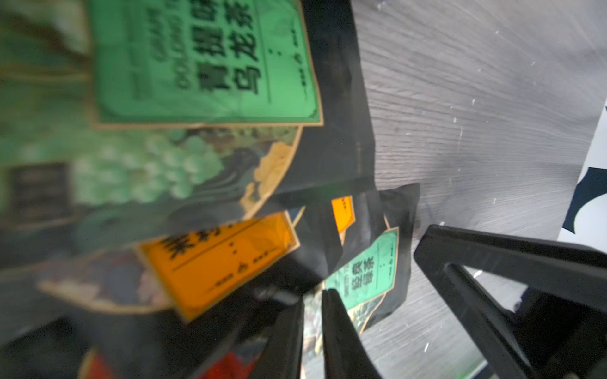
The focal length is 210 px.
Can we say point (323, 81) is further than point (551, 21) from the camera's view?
No

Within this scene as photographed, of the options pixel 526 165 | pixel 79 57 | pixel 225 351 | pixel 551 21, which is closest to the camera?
pixel 79 57

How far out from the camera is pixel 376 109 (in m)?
0.10

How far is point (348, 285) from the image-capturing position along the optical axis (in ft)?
0.35

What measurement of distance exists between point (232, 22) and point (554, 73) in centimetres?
28.1

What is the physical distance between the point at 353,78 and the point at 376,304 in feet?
0.38

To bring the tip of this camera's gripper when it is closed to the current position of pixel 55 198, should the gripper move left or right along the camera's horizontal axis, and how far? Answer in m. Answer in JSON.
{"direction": "left", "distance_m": 0.050}

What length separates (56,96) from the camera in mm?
41

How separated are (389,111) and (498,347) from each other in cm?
10.1

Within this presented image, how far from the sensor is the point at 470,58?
0.403 ft

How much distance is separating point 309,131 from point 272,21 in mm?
30

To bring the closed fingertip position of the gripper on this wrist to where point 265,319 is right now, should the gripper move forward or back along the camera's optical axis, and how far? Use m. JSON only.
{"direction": "back", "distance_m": 0.021}

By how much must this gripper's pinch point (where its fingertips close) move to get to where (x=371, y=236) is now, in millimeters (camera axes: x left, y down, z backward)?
(-32, -26, -11)

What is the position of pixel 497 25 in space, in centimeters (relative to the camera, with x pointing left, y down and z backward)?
(-11.6, -9.1, -12.9)

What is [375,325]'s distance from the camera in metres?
0.14

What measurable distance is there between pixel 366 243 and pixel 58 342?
104 mm

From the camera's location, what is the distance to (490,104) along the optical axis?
0.478ft

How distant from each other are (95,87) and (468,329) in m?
0.14

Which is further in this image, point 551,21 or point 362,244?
point 551,21

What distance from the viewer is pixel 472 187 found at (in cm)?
16.1

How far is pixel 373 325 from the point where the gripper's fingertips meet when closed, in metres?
0.07

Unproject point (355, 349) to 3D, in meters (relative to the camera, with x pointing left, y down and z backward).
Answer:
(-0.014, 0.045, -0.062)

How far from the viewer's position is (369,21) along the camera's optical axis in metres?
0.09

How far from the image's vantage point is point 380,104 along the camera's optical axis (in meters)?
0.10

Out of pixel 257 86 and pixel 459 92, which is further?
pixel 459 92

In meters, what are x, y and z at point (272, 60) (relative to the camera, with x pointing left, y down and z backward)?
(0.010, -0.033, -0.060)

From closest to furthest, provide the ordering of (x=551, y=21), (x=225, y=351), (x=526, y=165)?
(x=225, y=351), (x=551, y=21), (x=526, y=165)
